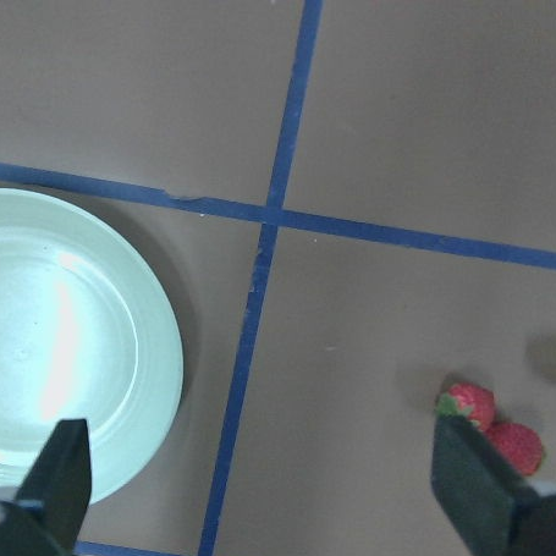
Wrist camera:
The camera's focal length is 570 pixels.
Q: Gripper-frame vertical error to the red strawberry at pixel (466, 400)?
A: Down by 6.0 cm
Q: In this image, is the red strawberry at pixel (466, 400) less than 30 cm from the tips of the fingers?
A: Yes
